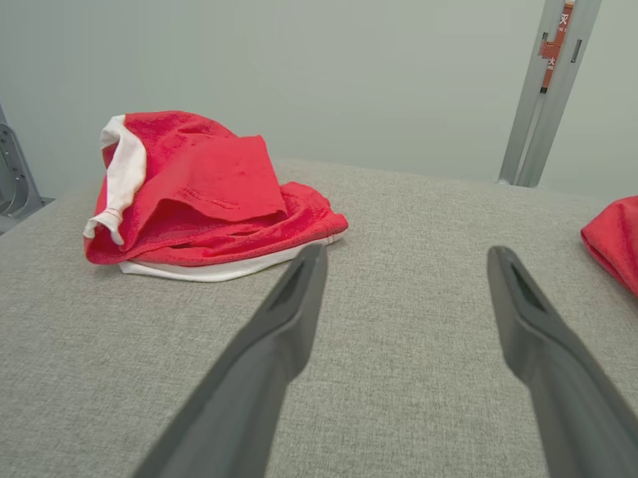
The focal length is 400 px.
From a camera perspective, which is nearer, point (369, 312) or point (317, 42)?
point (369, 312)

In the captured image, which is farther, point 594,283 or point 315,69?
point 315,69

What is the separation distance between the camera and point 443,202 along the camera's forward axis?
0.375 m

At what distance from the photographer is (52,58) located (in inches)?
30.84

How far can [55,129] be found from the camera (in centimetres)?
86.5

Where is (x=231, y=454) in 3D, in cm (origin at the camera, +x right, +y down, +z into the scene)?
(-1.3, 3.3, 6.5)

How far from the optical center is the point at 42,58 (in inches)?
30.99

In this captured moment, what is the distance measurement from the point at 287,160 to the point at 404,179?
0.449ft

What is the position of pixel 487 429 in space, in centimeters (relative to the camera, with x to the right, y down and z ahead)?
(8.4, 9.7, 18.9)

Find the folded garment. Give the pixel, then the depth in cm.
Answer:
(197, 193), 29.9 cm

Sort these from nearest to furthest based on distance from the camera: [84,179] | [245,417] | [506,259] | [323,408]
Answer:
[245,417] → [506,259] → [323,408] → [84,179]

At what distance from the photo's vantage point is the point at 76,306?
274mm

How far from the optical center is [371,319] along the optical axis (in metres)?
0.249

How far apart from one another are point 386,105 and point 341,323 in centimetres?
54.7

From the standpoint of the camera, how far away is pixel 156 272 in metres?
0.287

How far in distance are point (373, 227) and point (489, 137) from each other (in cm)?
47.7

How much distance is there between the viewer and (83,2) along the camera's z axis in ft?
2.351

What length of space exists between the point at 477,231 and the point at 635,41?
1.709ft
